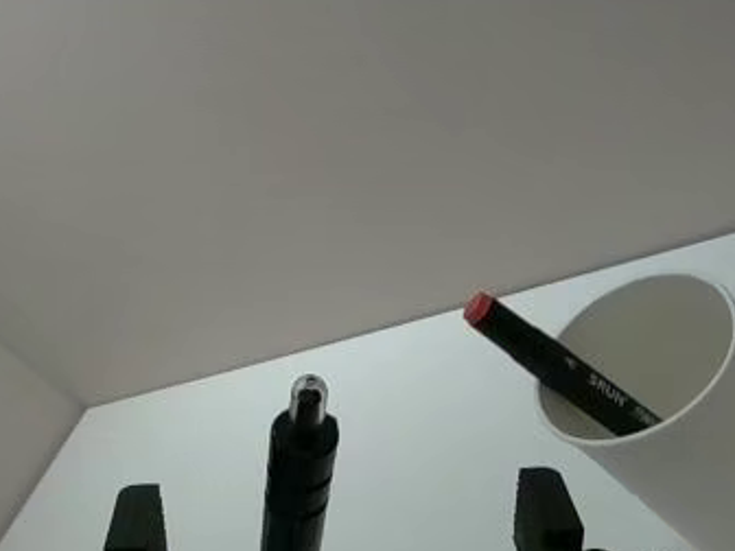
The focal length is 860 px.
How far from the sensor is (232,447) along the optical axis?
2.458ft

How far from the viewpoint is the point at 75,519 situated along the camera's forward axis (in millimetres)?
852

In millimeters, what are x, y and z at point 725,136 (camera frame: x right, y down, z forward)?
(199, -78, 489)

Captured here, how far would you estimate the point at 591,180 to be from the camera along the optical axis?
54.4 centimetres

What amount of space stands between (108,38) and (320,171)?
174 millimetres

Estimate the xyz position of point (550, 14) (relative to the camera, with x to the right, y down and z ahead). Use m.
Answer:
(0.098, -0.141, 0.467)

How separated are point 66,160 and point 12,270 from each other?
221 mm

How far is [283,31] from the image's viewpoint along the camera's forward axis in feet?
1.746

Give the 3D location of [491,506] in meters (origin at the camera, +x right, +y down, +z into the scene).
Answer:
(0.073, 0.136, 0.518)

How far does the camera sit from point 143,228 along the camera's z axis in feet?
2.406

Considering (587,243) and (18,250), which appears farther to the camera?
(18,250)

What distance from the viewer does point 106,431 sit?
3.106 ft

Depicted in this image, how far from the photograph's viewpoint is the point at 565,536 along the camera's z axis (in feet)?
0.490

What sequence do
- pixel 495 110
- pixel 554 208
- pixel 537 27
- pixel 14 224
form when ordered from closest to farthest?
1. pixel 537 27
2. pixel 495 110
3. pixel 554 208
4. pixel 14 224

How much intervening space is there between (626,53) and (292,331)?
0.406 m

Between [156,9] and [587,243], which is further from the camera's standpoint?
[587,243]

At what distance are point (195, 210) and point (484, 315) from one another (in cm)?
38.8

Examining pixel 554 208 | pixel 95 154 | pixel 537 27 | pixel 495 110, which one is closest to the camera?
pixel 537 27

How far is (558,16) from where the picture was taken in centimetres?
46.6

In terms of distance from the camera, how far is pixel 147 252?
75.6 centimetres

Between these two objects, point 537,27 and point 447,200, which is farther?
point 447,200

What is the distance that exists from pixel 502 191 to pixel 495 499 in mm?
197

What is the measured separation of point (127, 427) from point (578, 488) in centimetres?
57.4
